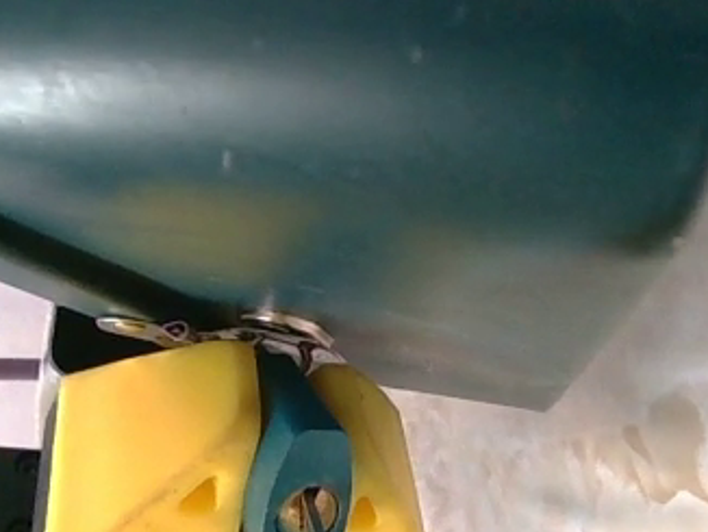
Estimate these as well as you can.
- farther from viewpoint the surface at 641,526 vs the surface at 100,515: The surface at 641,526.
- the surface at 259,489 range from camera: 0.107 m.
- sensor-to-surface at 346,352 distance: 0.129 m.
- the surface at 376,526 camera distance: 0.119 m.
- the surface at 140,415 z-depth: 0.116 m.
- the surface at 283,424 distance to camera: 0.106 m.
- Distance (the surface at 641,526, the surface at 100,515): 0.164 m.
